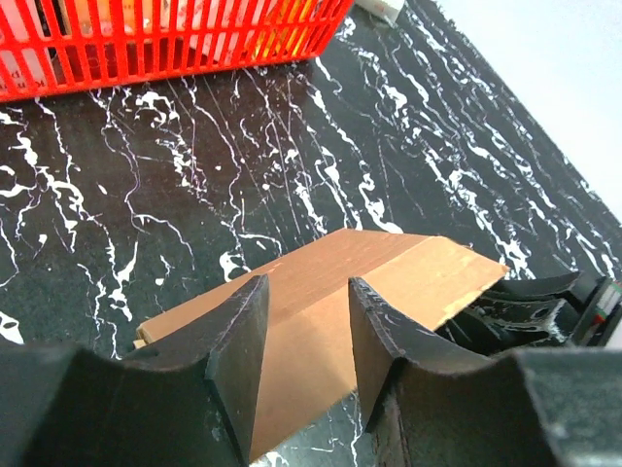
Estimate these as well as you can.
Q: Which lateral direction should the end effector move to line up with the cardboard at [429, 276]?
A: right
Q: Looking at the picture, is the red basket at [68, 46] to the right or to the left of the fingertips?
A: left
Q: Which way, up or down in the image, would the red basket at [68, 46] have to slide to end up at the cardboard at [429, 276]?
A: down
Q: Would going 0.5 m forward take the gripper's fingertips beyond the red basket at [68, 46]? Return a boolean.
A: true
